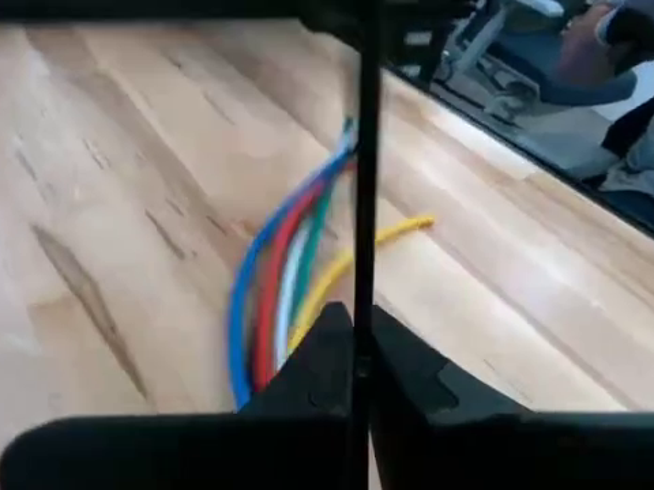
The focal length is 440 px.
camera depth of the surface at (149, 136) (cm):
24.3
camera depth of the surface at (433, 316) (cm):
18.9
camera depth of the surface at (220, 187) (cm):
22.3
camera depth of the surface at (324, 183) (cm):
23.1
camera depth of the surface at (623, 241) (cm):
26.0
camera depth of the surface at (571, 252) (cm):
24.2
